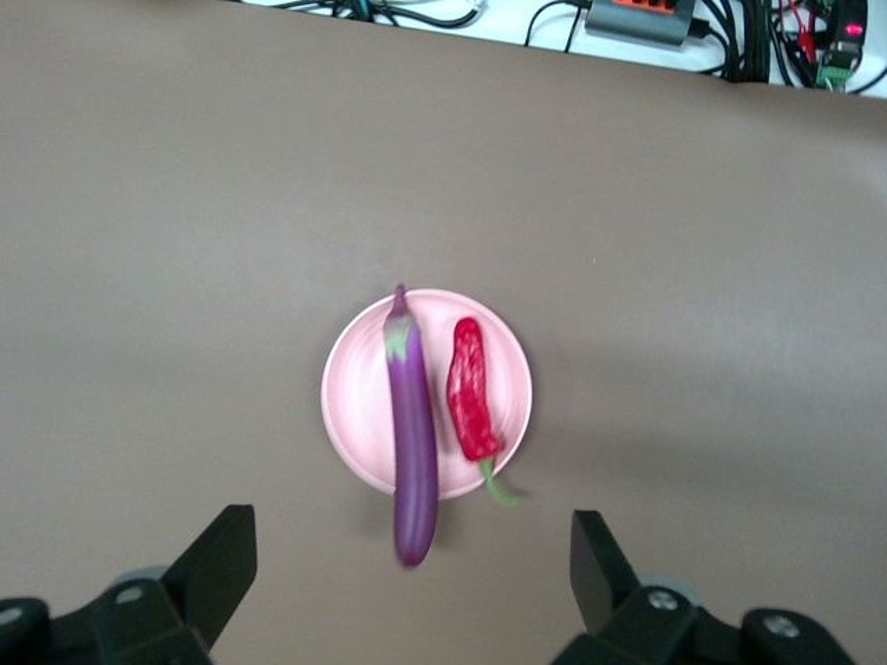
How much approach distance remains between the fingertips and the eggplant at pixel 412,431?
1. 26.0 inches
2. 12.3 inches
2.
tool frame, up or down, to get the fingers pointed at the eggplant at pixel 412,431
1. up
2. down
2.
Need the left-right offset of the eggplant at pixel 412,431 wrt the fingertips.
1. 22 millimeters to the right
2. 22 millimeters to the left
2.
